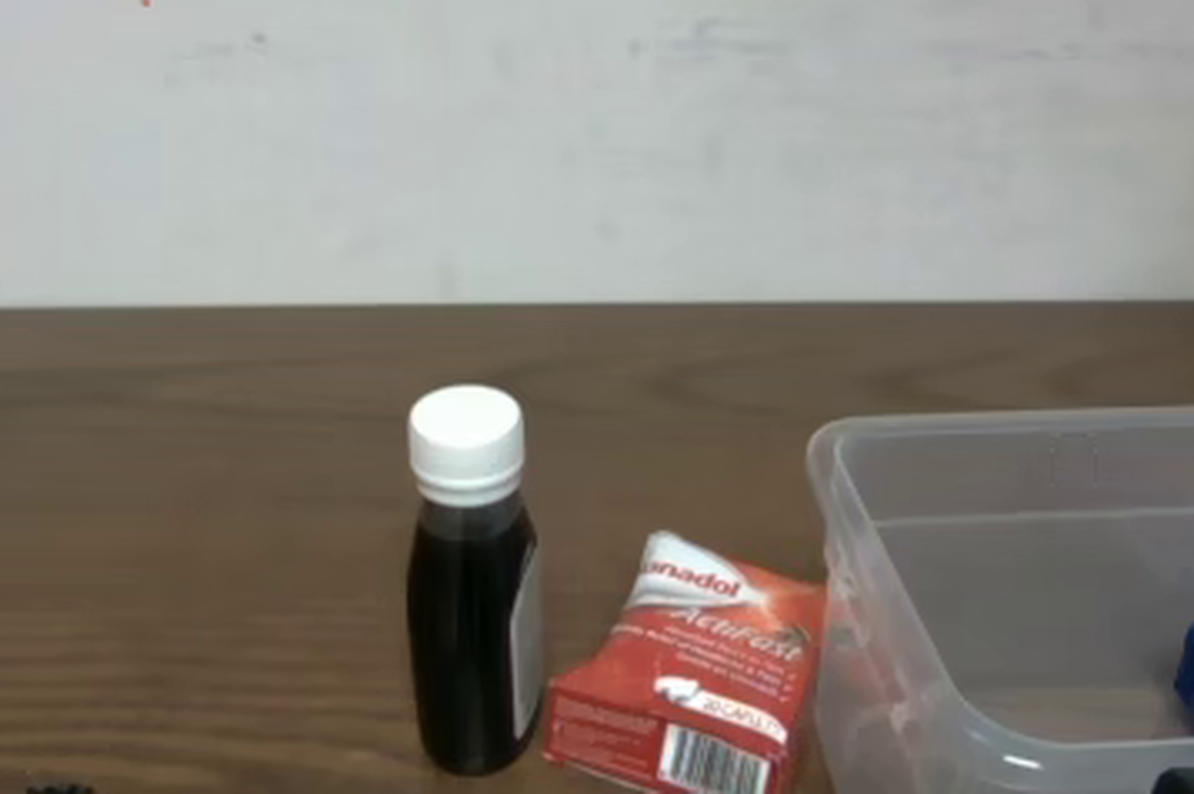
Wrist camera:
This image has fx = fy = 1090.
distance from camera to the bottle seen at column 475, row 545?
Roughly 283 millimetres from the viewpoint.
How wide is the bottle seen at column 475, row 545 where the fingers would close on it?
It measures about 35 millimetres.
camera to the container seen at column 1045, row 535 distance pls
It's 318 millimetres away.
